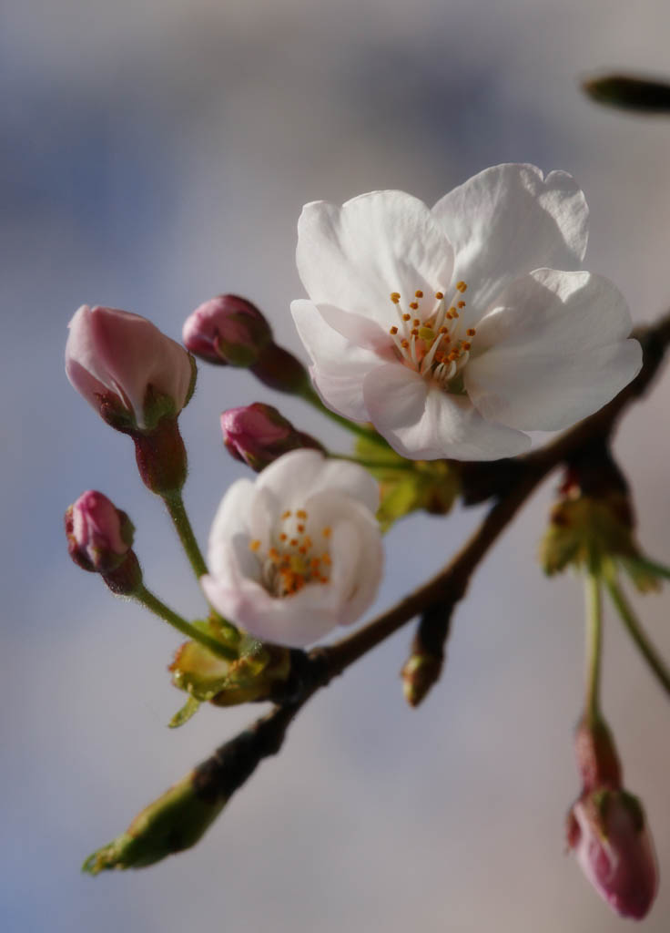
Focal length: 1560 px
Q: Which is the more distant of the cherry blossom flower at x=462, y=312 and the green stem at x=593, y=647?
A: the green stem
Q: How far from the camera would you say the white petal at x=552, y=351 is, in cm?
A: 12.9 cm
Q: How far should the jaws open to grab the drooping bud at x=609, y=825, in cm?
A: 0.7 cm
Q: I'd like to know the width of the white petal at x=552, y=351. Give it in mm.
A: 15 mm
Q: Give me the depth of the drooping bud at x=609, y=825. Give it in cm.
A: 14.5 cm
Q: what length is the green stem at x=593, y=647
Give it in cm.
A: 1.6 cm
